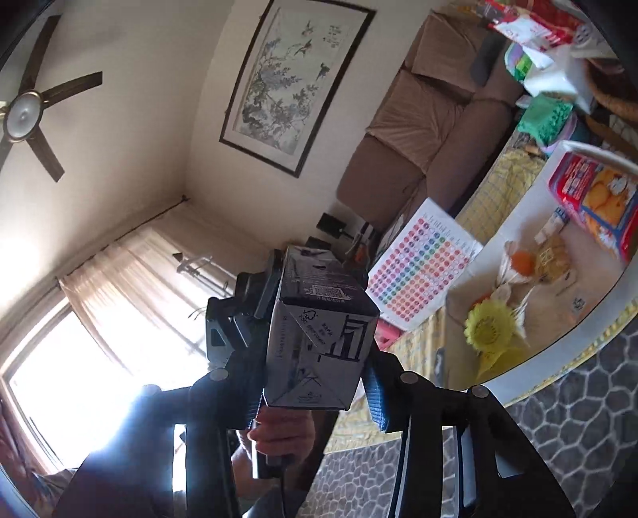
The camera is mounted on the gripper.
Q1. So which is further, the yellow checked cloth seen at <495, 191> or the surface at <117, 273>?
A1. surface at <117, 273>

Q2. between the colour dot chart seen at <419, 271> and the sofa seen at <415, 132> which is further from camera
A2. sofa

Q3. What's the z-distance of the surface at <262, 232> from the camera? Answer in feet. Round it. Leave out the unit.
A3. 9

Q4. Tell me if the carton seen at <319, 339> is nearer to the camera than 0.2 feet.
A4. no

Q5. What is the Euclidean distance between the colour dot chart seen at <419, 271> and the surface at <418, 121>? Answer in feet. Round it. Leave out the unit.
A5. 4

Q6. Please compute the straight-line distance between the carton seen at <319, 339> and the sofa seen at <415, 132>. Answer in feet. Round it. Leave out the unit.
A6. 5

